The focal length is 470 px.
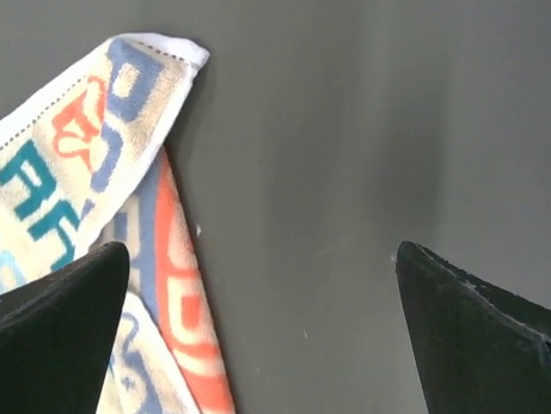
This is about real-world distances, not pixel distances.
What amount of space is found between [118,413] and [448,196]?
0.735 feet

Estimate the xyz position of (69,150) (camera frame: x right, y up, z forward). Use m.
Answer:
(-0.119, 0.033, 0.269)

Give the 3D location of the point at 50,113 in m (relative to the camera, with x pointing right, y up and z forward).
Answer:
(-0.131, 0.055, 0.270)

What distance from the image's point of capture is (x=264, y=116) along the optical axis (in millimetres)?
231

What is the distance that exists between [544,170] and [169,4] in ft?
0.649

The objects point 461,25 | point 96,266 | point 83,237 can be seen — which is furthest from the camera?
point 83,237

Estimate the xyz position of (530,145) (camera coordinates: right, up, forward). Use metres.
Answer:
(0.109, 0.026, 0.196)

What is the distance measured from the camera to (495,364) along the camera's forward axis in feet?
0.282

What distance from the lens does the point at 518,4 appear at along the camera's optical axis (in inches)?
7.49

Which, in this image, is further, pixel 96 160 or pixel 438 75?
pixel 96 160

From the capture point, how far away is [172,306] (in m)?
0.252

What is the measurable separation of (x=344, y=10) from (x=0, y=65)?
21.0cm

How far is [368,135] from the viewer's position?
0.216 metres

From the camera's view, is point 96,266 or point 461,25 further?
point 461,25

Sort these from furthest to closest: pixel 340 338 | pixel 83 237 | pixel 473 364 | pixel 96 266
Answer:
pixel 83 237 > pixel 340 338 > pixel 96 266 > pixel 473 364

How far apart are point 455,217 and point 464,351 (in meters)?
0.120

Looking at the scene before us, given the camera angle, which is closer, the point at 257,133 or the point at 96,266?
the point at 96,266

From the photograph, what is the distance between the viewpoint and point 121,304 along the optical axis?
0.140 metres

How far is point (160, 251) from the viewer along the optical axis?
251 millimetres

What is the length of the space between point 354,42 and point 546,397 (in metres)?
0.177

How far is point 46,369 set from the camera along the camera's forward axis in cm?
9.4

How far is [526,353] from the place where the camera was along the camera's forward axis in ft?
0.249

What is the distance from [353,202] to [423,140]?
1.70 inches
